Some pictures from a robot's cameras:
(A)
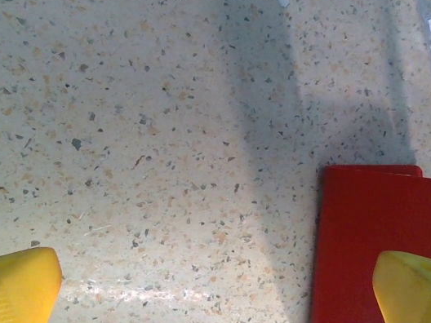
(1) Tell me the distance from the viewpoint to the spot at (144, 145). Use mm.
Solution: 131 millimetres
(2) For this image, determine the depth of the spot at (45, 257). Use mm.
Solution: 87 millimetres
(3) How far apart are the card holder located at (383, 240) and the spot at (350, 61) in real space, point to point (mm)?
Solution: 96 millimetres
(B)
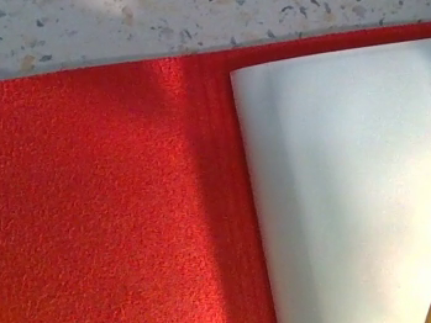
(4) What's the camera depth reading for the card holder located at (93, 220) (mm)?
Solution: 102 millimetres
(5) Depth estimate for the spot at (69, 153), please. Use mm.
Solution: 101 millimetres
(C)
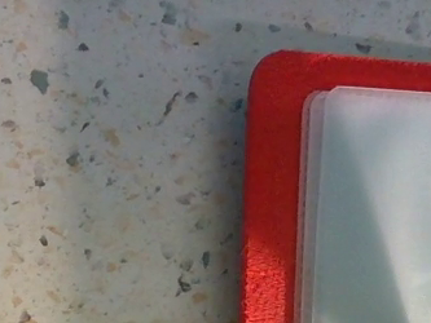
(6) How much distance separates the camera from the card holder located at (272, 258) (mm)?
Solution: 96 millimetres
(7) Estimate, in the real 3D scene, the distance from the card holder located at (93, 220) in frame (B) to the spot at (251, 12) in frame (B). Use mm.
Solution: 61 millimetres
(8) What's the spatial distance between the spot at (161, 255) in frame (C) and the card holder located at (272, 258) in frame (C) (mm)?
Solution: 21 millimetres
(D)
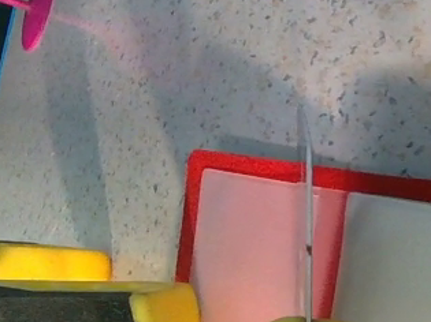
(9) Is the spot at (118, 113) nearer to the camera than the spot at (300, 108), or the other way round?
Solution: the spot at (300, 108)
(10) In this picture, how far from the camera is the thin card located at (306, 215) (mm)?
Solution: 148 millimetres
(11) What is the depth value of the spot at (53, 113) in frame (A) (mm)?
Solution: 115 millimetres
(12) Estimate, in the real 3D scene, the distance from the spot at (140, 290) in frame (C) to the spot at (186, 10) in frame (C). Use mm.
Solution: 54 millimetres
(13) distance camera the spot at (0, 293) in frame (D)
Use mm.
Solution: 138 millimetres
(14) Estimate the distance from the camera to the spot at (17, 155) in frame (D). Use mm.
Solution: 453 millimetres
